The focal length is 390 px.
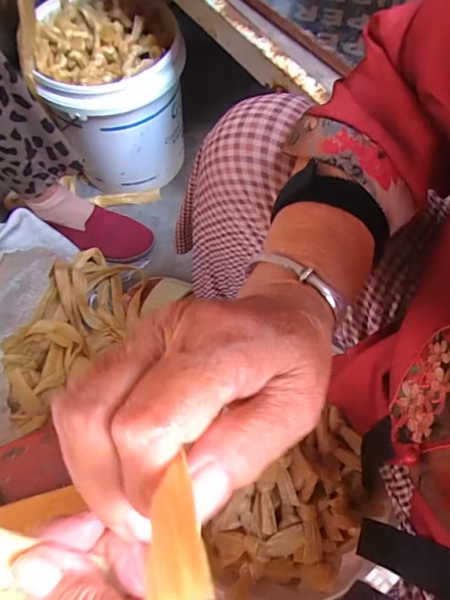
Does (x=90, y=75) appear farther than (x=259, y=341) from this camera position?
Yes

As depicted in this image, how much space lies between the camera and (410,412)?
0.27m

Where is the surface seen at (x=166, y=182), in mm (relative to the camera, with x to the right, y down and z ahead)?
(-120, -240, 814)

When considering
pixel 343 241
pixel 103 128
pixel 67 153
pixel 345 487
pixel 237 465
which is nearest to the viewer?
pixel 237 465

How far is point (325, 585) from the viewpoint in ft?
1.14

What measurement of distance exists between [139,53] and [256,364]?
0.67m

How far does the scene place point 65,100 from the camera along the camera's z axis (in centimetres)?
59.6

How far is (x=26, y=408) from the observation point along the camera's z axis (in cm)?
54.8

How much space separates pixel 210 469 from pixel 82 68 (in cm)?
68.2

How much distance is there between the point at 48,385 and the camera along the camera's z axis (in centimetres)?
57.1

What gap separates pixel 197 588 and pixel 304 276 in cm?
14.1

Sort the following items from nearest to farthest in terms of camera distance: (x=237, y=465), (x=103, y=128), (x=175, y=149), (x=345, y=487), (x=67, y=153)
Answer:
1. (x=237, y=465)
2. (x=345, y=487)
3. (x=67, y=153)
4. (x=103, y=128)
5. (x=175, y=149)

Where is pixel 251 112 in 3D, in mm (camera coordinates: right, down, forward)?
(19, -139, 297)

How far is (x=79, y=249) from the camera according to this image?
2.413 feet

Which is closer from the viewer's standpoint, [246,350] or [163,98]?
[246,350]

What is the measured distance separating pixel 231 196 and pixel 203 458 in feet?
0.80

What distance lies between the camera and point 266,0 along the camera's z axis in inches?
18.70

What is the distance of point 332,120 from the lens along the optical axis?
0.785 feet

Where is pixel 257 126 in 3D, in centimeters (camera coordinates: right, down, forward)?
(2.4, -12.6, 29.1)

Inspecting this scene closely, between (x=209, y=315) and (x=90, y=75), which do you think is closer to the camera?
(x=209, y=315)

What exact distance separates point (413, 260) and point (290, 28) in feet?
1.08

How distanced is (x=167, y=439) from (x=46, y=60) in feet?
2.35

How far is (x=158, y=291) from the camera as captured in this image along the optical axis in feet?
2.20
